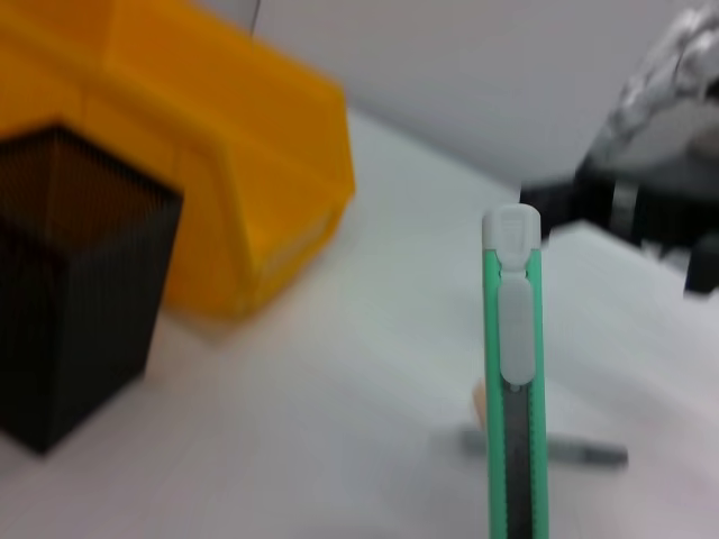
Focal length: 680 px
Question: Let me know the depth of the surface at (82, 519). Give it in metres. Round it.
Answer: 0.29 metres

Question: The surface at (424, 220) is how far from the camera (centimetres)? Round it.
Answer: 61 centimetres

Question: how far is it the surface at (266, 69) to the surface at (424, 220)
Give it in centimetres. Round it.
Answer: 22 centimetres

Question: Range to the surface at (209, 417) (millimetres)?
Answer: 351 millimetres

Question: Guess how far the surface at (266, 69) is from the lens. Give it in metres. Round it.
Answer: 0.45 metres

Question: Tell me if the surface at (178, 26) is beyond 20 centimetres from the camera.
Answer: yes

